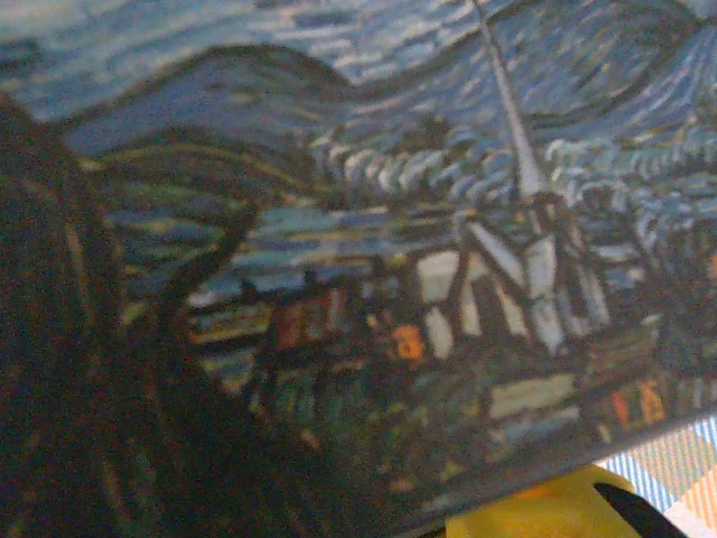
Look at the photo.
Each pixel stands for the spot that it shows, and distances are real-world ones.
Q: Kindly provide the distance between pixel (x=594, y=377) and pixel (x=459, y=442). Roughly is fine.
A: 1 in
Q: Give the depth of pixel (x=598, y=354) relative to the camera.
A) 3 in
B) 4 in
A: A) 3 in
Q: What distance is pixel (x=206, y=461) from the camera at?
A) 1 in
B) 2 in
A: B) 2 in
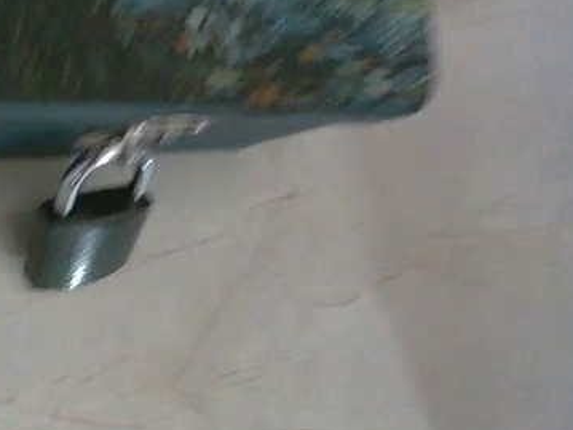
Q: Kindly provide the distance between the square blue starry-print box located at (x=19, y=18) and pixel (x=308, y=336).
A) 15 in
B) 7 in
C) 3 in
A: B) 7 in
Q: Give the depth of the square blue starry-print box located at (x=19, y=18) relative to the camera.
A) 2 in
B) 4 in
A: B) 4 in
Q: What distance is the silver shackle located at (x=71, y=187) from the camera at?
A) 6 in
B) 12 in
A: A) 6 in
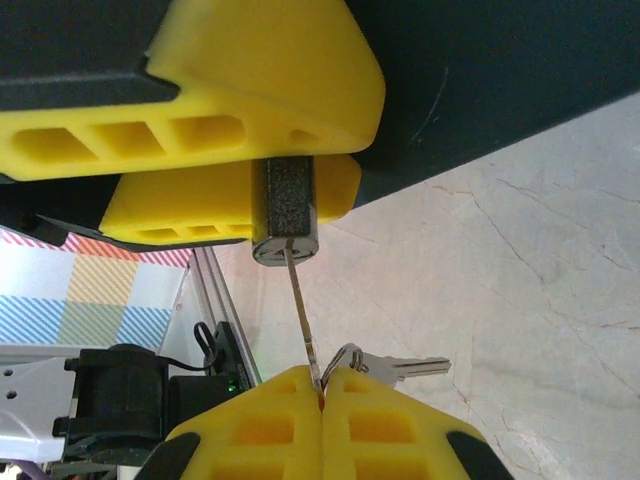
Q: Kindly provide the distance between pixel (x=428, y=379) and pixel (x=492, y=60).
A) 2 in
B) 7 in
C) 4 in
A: B) 7 in
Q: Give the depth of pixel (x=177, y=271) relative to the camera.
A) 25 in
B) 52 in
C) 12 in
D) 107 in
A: A) 25 in
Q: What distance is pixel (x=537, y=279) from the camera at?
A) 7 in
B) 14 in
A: A) 7 in
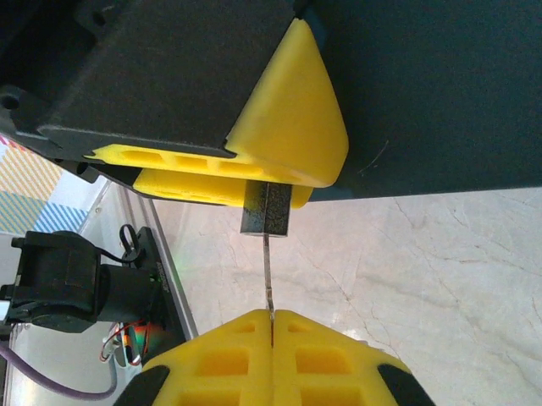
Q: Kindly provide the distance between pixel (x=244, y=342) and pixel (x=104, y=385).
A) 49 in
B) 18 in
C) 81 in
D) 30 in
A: B) 18 in
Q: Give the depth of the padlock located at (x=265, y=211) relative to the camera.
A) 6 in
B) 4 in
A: B) 4 in
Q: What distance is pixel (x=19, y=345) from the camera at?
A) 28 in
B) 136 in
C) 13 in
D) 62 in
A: A) 28 in
